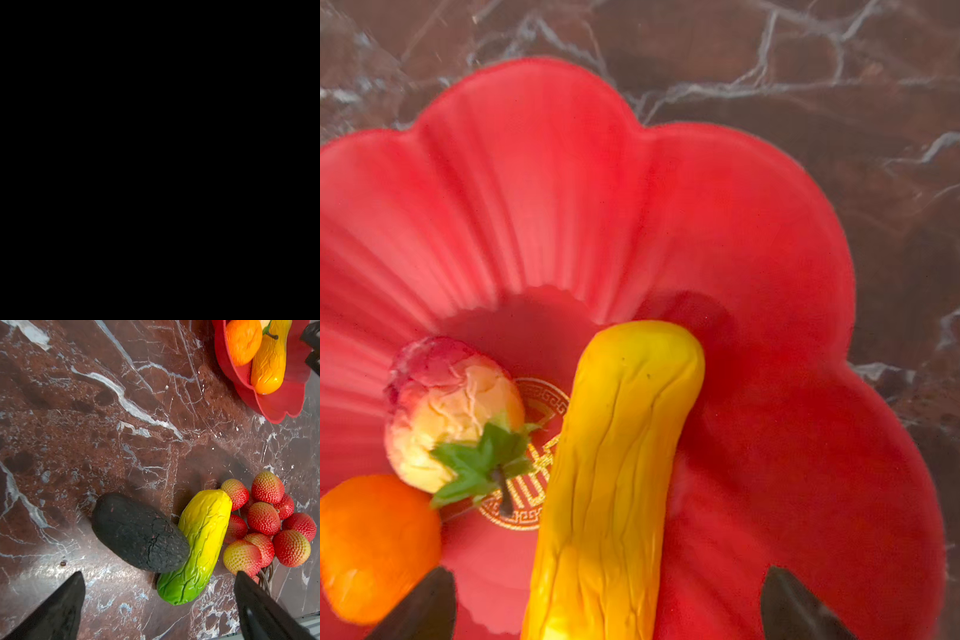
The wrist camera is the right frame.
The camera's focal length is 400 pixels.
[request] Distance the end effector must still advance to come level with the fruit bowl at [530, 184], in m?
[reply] 0.111
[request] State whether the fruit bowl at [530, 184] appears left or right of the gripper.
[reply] left
